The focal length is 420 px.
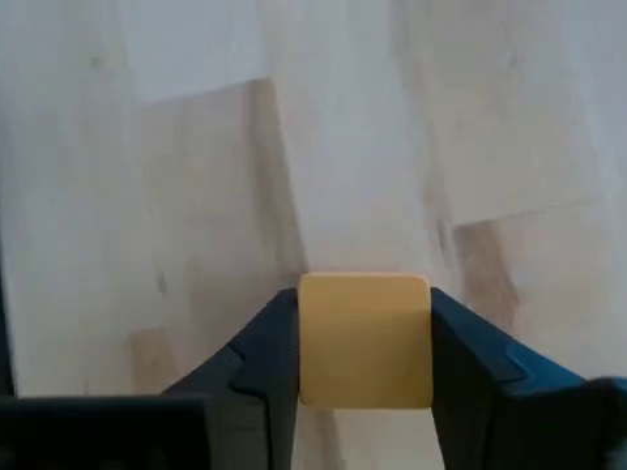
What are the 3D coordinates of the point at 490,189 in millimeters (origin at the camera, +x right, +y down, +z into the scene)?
(51, -13, 122)

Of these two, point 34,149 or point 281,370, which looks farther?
point 34,149

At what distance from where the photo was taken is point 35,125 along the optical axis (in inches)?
5.26

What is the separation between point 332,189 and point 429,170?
2.9 cm

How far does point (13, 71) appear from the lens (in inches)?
5.33

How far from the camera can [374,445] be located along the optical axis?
0.12 metres

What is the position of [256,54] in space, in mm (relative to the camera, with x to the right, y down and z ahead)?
(-17, -56, 130)

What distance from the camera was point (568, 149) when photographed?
4.78 inches

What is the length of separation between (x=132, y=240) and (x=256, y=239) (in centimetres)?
3.8

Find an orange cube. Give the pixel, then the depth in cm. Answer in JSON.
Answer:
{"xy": [366, 336], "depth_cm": 9.4}

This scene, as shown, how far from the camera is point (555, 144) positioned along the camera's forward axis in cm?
12.2

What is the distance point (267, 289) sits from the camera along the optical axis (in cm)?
12.5

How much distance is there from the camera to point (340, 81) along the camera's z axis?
5.02 inches

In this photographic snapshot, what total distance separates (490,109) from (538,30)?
28 millimetres

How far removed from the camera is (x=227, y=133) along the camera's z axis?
129 mm

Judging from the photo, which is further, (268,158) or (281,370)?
(268,158)

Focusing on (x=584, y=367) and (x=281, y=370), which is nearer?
(x=281, y=370)
